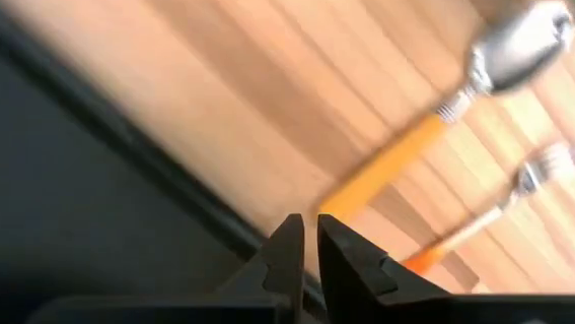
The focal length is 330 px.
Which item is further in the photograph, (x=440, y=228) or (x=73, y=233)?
(x=440, y=228)

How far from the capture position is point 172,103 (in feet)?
0.574

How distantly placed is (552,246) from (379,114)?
0.570ft

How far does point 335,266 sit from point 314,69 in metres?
0.132

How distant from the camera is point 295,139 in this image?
19.2 cm

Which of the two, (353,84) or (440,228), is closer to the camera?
(353,84)

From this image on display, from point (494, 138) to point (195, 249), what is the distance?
206 mm

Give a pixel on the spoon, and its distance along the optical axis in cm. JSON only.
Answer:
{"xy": [468, 96], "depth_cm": 21.3}

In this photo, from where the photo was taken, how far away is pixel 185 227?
7.16 inches

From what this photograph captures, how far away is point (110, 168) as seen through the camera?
17.0 cm

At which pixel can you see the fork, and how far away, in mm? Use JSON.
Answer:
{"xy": [498, 208], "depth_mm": 229}

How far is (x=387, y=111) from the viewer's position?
0.203 metres

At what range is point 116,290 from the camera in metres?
0.178

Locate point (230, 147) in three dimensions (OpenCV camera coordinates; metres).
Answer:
(-0.032, -0.008, 0.184)

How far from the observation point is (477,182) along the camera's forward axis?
223 millimetres

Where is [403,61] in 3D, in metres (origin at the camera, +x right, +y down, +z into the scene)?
(0.070, -0.061, 0.201)

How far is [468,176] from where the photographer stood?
0.221m

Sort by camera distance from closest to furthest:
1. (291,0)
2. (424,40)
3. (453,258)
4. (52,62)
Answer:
(52,62) → (291,0) → (424,40) → (453,258)

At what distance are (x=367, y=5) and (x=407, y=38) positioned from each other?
3.1cm
